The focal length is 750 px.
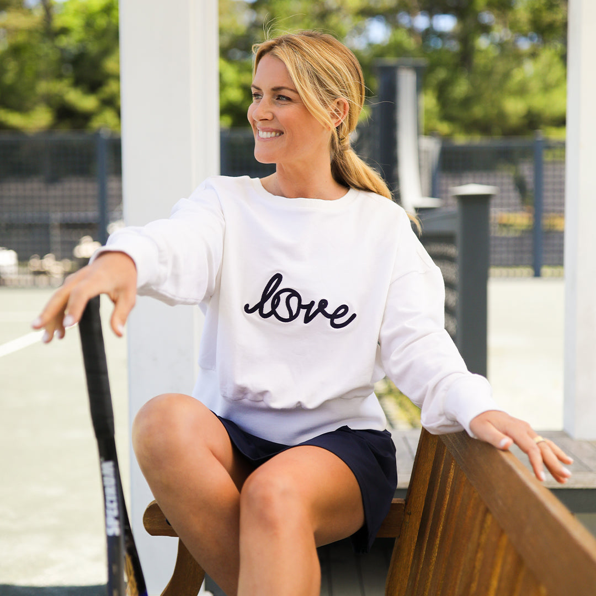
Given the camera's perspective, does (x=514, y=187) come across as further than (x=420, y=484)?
Yes

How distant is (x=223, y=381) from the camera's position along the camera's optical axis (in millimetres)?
1507

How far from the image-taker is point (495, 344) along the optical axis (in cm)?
597

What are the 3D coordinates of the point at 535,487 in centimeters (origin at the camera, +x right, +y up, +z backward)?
(28, -23, -90)

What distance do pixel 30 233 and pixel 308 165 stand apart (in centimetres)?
985

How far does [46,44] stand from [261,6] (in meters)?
5.87

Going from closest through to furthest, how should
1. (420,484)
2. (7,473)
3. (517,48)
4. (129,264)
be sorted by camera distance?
(129,264) < (420,484) < (7,473) < (517,48)

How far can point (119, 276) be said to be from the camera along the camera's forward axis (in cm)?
108

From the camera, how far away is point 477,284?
2988 mm

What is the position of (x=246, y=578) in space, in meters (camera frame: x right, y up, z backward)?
(-0.08, -0.42, -1.11)

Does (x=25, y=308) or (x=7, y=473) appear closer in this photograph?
(x=7, y=473)

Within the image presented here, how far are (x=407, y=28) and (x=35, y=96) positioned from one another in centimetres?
1067

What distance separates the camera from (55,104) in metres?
19.3

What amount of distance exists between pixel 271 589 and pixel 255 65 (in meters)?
1.04

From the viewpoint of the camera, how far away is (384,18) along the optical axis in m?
21.8

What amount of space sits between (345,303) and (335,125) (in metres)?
0.40

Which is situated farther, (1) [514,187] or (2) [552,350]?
(1) [514,187]

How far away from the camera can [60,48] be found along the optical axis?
1981 centimetres

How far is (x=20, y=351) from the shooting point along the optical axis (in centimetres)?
564

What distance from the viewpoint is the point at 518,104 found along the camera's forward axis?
66.3ft

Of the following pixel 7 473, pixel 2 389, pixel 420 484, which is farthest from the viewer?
pixel 2 389

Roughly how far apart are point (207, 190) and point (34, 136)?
10274 millimetres

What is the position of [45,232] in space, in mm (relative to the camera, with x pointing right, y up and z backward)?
(-3595, 939, -10703)
